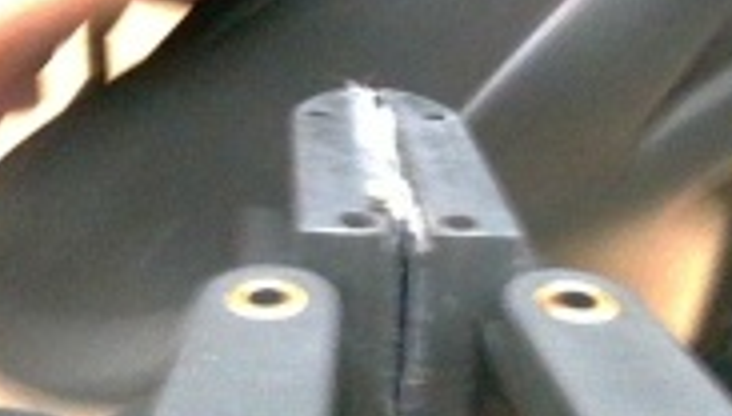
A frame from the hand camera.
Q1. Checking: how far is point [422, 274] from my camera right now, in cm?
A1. Maybe 8 centimeters.

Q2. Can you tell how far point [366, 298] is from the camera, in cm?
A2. Roughly 8 centimeters.

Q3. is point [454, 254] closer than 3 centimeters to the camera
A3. no

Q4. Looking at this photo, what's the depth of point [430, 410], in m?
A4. I'd estimate 0.08 meters.

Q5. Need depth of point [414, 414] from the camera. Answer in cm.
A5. The depth is 8 centimeters.

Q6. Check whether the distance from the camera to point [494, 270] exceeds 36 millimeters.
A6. yes

